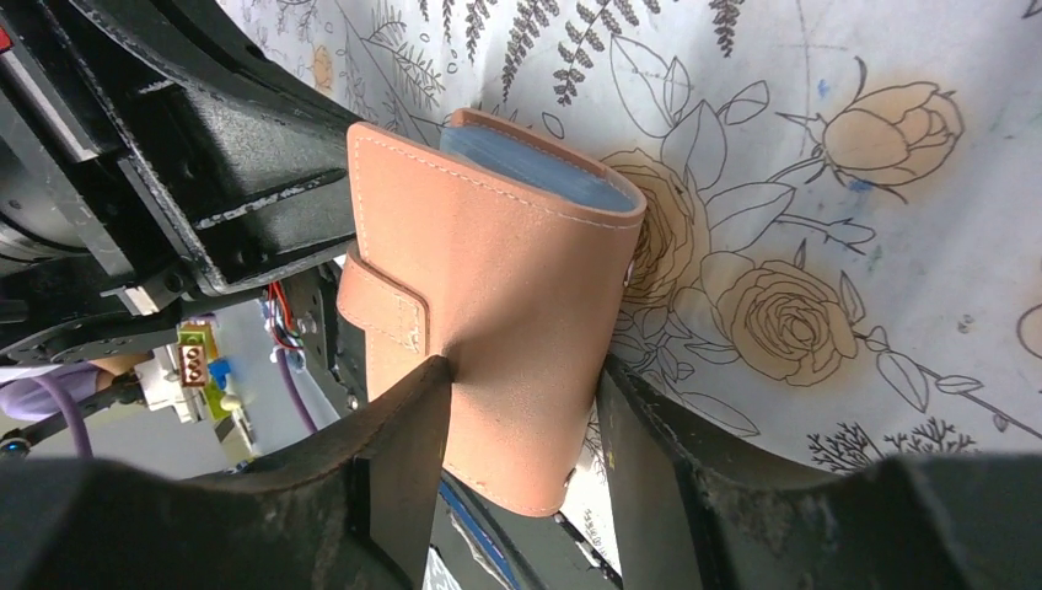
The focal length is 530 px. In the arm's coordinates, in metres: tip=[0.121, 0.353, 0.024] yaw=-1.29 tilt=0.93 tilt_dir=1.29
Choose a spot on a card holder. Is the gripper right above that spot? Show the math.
Card holder: at (487, 264)
Where the gripper would land: (523, 366)
Gap right in the image ≈ 0.003 m
Gap up in the image ≈ 0.036 m
Image right, in the arm's axes = (cos(yaw), sin(yaw)) = (cos(-1.29), sin(-1.29)) = (0.277, -0.961)
Image up, in the arm's axes = (-sin(yaw), cos(yaw)) = (0.961, 0.277)
Move = gap right × image right + gap up × image up = 0.003 × (0.277, -0.961) + 0.036 × (0.961, 0.277) = (0.035, 0.007) m
Target = tip + move = (0.121, 0.353) + (0.035, 0.007) = (0.156, 0.360) m
Distance to move = √(0.035² + 0.007²) = 0.036 m
Lined up (within 0.02 m)? 0.036 ≥ 0.02, so no
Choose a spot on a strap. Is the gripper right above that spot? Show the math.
Strap: at (377, 304)
Where the gripper would land: (523, 366)
Gap right in the image ≈ -0.033 m
Gap up in the image ≈ 0.017 m
Image right, in the arm's axes = (cos(yaw), sin(yaw)) = (cos(-1.29), sin(-1.29)) = (0.277, -0.961)
Image up, in the arm's axes = (-sin(yaw), cos(yaw)) = (0.961, 0.277)
Move = gap right × image right + gap up × image up = -0.033 × (0.277, -0.961) + 0.017 × (0.961, 0.277) = (0.007, 0.036) m
Target = tip + move = (0.121, 0.353) + (0.007, 0.036) = (0.128, 0.389) m
Distance to move = √(0.007² + 0.036²) = 0.037 m
Lined up (within 0.02 m)? 0.037 ≥ 0.02, so no
